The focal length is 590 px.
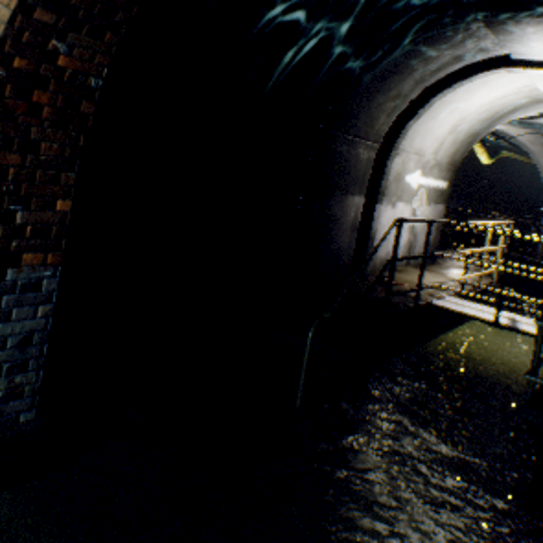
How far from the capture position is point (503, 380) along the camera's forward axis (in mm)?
10071

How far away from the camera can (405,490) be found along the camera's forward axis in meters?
5.96

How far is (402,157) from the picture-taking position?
11.1 m

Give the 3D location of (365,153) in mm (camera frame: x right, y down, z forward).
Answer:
(1466, -1973, 9684)

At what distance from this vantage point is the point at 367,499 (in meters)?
5.64

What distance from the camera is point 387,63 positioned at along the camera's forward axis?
8.02 metres

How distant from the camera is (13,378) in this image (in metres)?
4.00

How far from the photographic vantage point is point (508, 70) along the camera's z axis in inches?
357

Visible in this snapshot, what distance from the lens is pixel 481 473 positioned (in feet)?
21.9

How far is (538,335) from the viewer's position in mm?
5867

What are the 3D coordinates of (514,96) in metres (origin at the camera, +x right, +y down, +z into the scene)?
(4.65, -3.51, 11.90)

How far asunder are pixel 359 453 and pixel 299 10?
4.45m

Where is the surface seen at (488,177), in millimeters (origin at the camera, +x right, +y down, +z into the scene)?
(9786, -4651, 28787)
